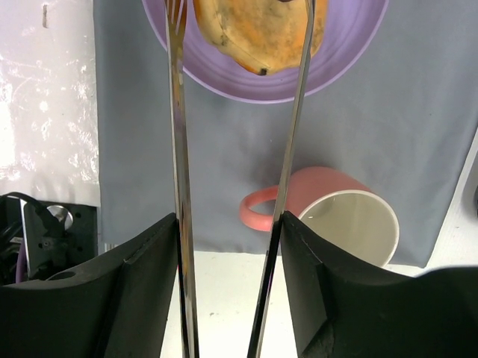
Checking: how far is the pink mug from my camera right now? No need to be exact. That's 277 millimeters.
Looking at the image, how far left or right of the fingertips is the pink mug? No need to be exact. It comes to 92 millimeters to the right.
